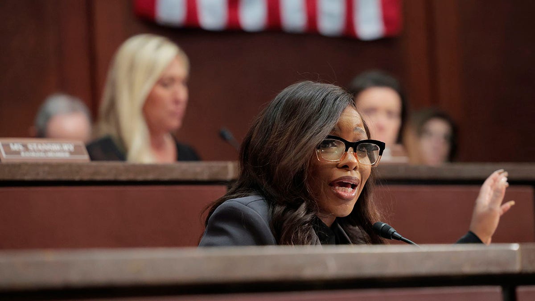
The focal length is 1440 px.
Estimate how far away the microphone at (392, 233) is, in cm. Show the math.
Opposite edges: (378, 221), (414, 245)
Real span across the line of sight: about 12.6 cm
Span in the image = sqrt((414 - 378)^2 + (245 - 221)^2) = 43 px
Depth = focal length * real span / span in the image = 1440 * 12.6 / 43 = 422.0 cm
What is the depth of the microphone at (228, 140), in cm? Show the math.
Opposite edges: (218, 130), (239, 147)
Real span across the line of sight: about 13.8 cm
Span in the image = sqrt((239 - 218)^2 + (147 - 130)^2) = 27 px
Depth = focal length * real span / span in the image = 1440 * 13.8 / 27 = 736.0 cm
